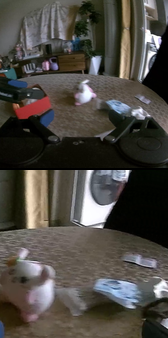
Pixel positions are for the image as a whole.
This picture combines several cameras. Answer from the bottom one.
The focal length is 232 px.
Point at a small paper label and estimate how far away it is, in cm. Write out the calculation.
Position in the image: (138, 259)
Endpoints: (124, 255), (157, 265)
Apparent size = √((157 − 124)² + (265 − 255)²) = 34 px
Actual size ≈ 9.8 cm
Distance = focal length × actual size / apparent size = 232 × 9.8 / 34 = 66.9 cm
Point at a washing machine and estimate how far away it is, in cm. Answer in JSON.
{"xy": [102, 183], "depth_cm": 198.7}
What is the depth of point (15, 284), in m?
0.387
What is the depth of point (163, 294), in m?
0.456
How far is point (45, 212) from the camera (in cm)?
176.4
